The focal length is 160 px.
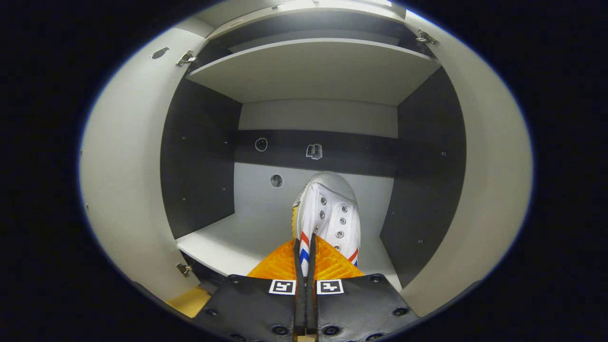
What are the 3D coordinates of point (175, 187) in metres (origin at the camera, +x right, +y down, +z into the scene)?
(-0.293, 0.035, 0.250)

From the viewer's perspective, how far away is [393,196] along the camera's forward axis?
35.8 centimetres

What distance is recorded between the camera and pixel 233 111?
414mm

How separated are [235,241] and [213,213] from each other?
0.134 metres

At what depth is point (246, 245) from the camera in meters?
0.312

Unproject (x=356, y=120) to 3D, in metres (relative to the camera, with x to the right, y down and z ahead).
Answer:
(0.146, -0.169, 0.380)

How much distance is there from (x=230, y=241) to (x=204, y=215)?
11.8cm

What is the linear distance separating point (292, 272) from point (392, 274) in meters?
0.281

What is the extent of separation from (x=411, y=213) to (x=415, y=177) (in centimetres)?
8.3

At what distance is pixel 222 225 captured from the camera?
1.246 ft

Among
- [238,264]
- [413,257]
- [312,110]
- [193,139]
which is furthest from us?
[312,110]

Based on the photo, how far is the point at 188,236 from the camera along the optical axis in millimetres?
270

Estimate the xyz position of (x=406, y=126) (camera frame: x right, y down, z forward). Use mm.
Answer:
(252, -134, 295)

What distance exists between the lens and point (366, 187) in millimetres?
394

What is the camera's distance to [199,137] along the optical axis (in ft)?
1.004

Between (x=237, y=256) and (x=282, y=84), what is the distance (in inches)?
18.28

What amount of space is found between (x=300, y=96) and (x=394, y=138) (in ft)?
0.996

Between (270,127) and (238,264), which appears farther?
(270,127)

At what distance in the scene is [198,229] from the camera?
1.044 feet

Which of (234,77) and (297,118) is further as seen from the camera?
(297,118)

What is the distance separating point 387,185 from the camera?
37.9 cm

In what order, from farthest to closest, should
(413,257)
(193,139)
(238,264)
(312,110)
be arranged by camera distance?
(312,110), (193,139), (238,264), (413,257)

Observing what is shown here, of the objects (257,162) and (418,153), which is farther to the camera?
(257,162)
